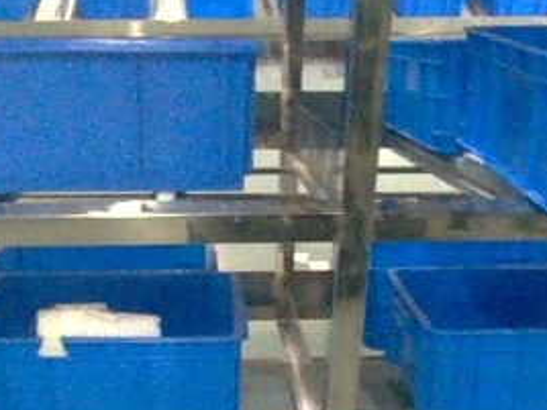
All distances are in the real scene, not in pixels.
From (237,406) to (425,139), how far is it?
525mm

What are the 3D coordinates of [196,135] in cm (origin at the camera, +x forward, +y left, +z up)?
(97.1, 8.9, 7.8)

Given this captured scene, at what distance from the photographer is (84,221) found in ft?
3.031

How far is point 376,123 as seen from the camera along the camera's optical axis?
90.5cm

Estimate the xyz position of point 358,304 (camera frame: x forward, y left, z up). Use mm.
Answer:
(1000, -102, -123)

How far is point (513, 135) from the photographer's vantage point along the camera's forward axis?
104.3 centimetres

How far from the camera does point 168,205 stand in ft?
3.185

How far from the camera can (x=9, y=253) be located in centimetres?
156.4

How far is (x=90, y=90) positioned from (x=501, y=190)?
53.8cm

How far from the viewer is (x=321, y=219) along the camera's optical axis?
3.113 feet

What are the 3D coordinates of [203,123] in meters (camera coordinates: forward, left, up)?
(0.967, 0.081, 0.091)

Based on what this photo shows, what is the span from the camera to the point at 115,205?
96.9cm

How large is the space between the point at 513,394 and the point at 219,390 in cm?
44.3

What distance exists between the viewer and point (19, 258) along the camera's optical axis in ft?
5.150

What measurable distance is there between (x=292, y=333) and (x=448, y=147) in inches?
21.03

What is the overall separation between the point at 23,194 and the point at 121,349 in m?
0.275

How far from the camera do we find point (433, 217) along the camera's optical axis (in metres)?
0.962
